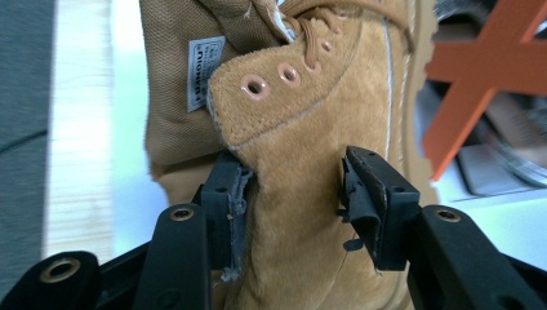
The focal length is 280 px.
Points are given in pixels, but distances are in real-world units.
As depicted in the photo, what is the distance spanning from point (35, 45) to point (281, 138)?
1.059m

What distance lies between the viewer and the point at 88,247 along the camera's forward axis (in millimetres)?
198

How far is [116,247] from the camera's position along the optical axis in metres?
0.192

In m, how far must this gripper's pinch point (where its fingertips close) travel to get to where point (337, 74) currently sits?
0.044

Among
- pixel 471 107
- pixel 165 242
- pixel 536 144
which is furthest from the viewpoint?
pixel 536 144

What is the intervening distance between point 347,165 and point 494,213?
0.901 feet

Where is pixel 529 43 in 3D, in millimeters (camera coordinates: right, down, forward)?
(162, -70, 175)

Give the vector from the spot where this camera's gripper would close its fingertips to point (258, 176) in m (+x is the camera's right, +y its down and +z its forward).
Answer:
(-0.015, 0.000, -0.023)

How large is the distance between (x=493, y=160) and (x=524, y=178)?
0.080 feet

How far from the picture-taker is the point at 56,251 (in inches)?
7.73

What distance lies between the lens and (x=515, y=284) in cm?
4.9

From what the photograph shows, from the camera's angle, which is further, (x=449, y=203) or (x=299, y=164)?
(x=449, y=203)

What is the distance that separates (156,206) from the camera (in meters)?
0.204

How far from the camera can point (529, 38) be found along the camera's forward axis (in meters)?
0.175

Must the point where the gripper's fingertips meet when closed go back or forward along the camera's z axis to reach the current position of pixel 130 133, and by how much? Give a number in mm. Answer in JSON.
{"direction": "forward", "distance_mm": 102}

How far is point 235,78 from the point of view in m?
0.088

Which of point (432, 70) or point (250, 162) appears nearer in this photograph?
point (250, 162)

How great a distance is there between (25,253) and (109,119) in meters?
0.714

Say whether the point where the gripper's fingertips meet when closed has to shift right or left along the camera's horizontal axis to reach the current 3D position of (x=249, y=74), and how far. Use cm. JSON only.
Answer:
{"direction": "left", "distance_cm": 1.8}

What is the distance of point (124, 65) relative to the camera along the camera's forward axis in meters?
0.230

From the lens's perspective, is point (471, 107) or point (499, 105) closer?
point (471, 107)

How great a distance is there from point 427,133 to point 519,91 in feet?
0.255

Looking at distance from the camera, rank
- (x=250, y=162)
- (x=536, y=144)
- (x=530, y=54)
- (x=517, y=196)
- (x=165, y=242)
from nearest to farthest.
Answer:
(x=165, y=242) < (x=250, y=162) < (x=530, y=54) < (x=536, y=144) < (x=517, y=196)

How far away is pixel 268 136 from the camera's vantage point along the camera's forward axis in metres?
0.091

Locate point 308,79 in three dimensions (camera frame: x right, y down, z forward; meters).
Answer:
(0.014, -0.028, 0.103)

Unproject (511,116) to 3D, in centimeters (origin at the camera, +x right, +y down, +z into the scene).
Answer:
(20.9, -3.3, 24.2)

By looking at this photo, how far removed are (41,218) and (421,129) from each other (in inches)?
34.52
